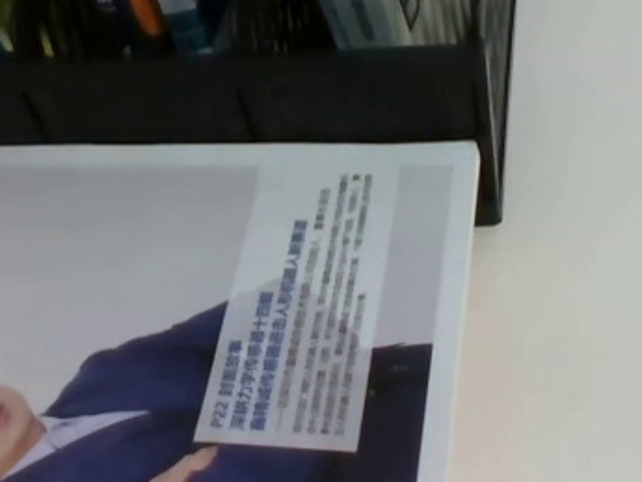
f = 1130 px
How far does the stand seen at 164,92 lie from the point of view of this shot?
Roughly 393 mm.

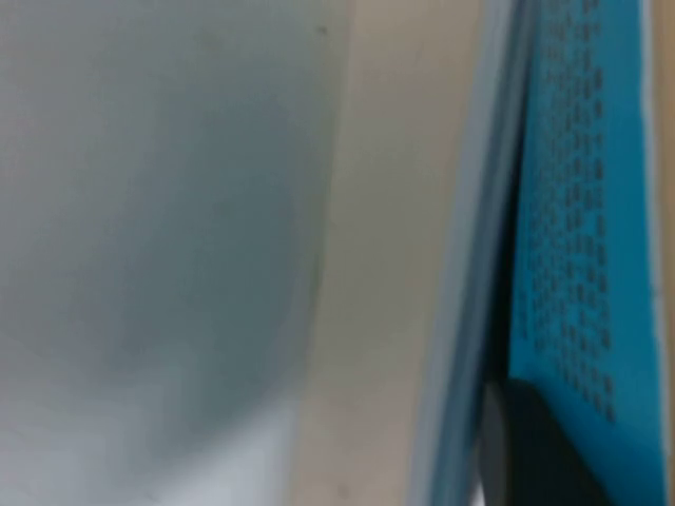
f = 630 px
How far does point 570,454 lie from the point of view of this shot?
Roughly 82 mm.

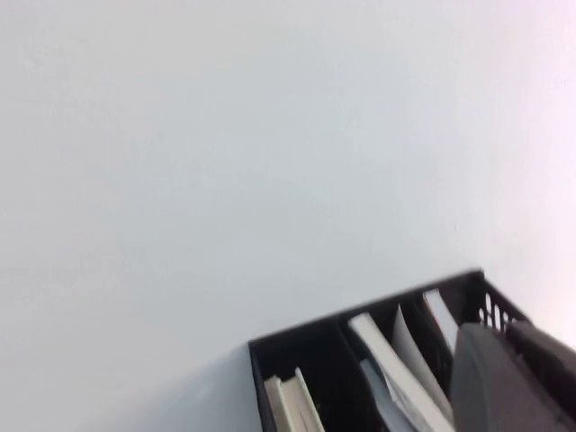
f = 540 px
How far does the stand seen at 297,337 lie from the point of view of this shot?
Roughly 515 mm.

